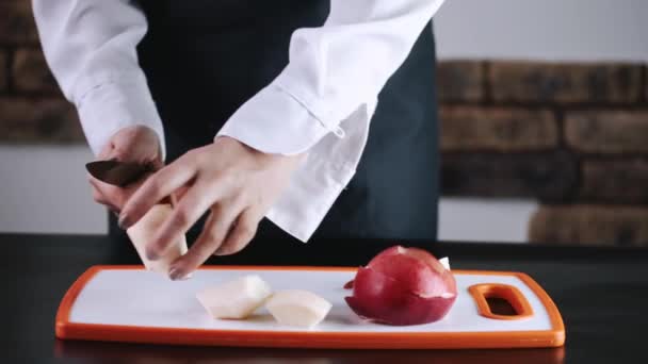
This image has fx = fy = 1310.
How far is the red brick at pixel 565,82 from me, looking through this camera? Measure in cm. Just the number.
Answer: 177.7
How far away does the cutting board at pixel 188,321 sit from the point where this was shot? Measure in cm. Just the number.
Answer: 95.7
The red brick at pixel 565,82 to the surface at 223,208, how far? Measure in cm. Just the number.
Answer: 90.5
